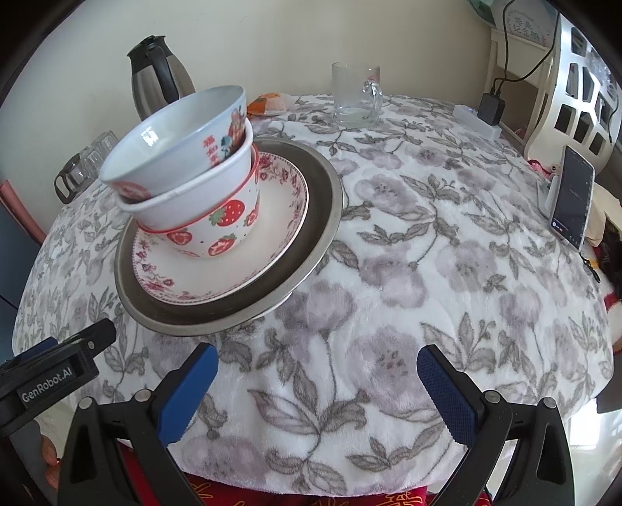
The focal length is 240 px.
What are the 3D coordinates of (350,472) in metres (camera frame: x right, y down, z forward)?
(0.026, 0.143, 0.128)

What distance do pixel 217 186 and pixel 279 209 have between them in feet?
0.307

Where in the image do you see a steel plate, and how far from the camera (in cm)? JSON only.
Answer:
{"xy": [319, 195], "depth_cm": 19.2}

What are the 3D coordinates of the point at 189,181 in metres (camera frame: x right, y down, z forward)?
(-0.070, -0.052, 0.112)

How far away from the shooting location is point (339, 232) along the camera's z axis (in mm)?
234

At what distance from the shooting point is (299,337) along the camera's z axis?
0.614ft

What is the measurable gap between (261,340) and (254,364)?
21mm

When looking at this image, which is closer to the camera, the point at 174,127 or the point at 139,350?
the point at 174,127

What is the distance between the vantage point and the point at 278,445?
143 mm

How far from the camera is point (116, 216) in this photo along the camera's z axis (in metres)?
0.307

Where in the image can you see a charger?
(492, 107)

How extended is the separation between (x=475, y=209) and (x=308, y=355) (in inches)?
10.06

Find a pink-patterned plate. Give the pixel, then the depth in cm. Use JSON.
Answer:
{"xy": [280, 218], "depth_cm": 21.2}

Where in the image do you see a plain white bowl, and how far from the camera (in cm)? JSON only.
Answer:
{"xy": [187, 199], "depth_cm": 11.9}

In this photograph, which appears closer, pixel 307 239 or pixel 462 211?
pixel 307 239

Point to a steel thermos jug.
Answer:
(159, 78)

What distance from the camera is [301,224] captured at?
0.173 metres

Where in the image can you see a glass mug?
(356, 95)

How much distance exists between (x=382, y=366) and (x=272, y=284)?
10.3 centimetres

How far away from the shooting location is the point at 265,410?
158mm

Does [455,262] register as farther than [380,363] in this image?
Yes

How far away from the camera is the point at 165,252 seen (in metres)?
0.203

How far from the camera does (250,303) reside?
148 millimetres
